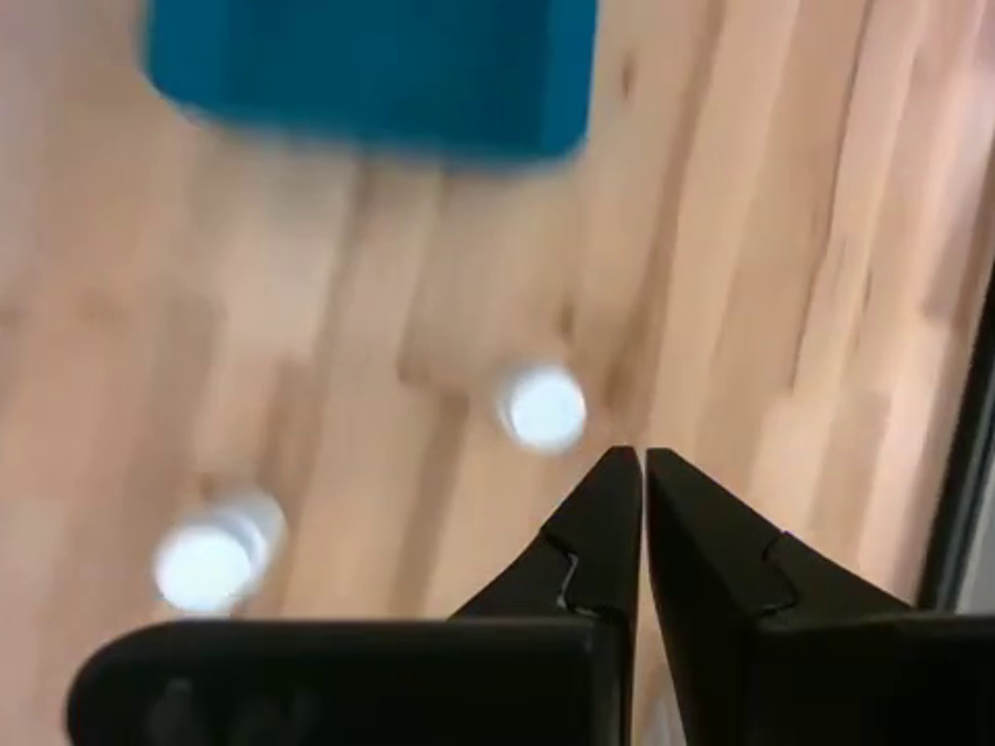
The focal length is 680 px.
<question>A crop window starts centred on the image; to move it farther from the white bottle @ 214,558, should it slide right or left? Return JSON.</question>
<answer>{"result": "right"}</answer>
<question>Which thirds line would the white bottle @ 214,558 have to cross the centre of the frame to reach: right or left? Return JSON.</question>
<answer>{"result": "right"}</answer>
